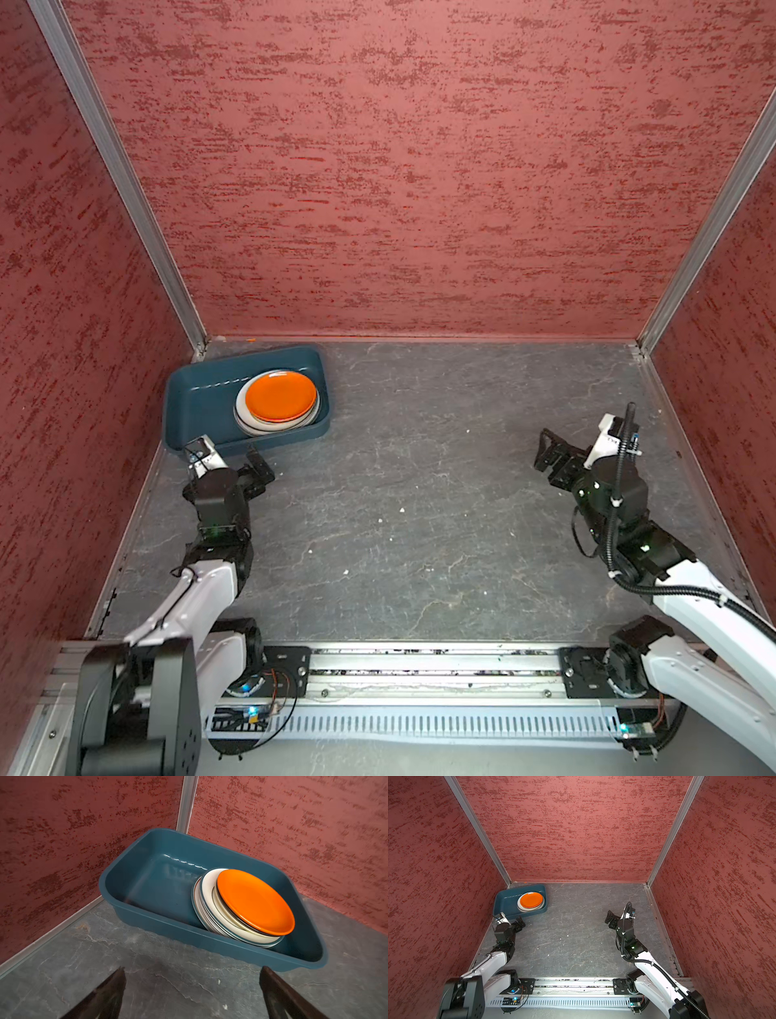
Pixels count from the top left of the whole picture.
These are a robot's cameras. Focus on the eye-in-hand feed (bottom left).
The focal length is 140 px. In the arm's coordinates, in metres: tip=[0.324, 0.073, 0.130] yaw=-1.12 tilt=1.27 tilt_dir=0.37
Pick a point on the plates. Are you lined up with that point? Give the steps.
Plates: at (210, 893)
Where the gripper would land if lowered straight down: (167, 1007)
Offset right in the picture ≈ 0.053 m
Offset up in the picture ≈ 0.154 m
Picture right, in the arm's axes = (cos(yaw), sin(yaw)) = (cos(-1.12), sin(-1.12)) = (0.436, -0.900)
Picture up, in the arm's axes = (-sin(yaw), cos(yaw)) = (0.900, 0.436)
Move = offset right × picture right + offset up × picture up = 0.053 × (0.436, -0.900) + 0.154 × (0.900, 0.436) = (0.162, 0.019) m
Goal = tip + move = (0.324, 0.073) + (0.162, 0.019) = (0.486, 0.092) m
Length of the move = √(0.162² + 0.019²) = 0.163 m
Lined up (within 0.02 m)? 0.163 ≥ 0.02, so no
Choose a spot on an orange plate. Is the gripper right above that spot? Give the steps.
Orange plate: at (253, 901)
Where the gripper would land if lowered straight down: (167, 1007)
Offset right in the picture ≈ 0.131 m
Offset up in the picture ≈ 0.141 m
Picture right, in the arm's axes = (cos(yaw), sin(yaw)) = (cos(-1.12), sin(-1.12)) = (0.436, -0.900)
Picture up, in the arm's axes = (-sin(yaw), cos(yaw)) = (0.900, 0.436)
Move = offset right × picture right + offset up × picture up = 0.131 × (0.436, -0.900) + 0.141 × (0.900, 0.436) = (0.184, -0.056) m
Goal = tip + move = (0.324, 0.073) + (0.184, -0.056) = (0.508, 0.017) m
Length of the move = √(0.184² + (-0.056)²) = 0.192 m
Lined up (within 0.02 m)? 0.192 ≥ 0.02, so no
